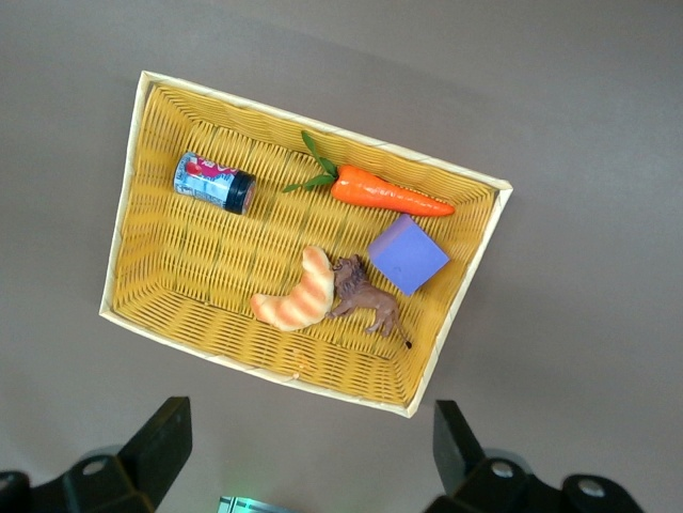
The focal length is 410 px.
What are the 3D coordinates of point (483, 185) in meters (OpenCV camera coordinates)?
(0.143, -0.074, 0.421)

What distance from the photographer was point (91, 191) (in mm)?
500

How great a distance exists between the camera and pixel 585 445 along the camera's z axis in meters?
0.555

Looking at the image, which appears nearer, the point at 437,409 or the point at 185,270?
the point at 437,409

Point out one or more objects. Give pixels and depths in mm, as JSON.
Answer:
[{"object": "yellow basket", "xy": [212, 267], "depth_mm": 515}]

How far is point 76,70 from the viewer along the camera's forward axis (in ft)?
1.525

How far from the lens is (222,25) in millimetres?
447

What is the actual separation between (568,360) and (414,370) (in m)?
0.208

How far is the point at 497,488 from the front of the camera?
0.318 ft

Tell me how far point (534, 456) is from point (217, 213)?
0.532 meters

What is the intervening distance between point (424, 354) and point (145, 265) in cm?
35.2

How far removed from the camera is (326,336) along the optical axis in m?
0.527

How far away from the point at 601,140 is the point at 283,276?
0.400 metres

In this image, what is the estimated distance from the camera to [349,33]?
44.4cm

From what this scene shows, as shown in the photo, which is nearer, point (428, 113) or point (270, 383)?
point (428, 113)

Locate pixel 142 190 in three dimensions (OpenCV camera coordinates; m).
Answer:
(-0.223, -0.074, 0.454)

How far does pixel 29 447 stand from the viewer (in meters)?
0.600

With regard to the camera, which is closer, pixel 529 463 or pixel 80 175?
pixel 80 175
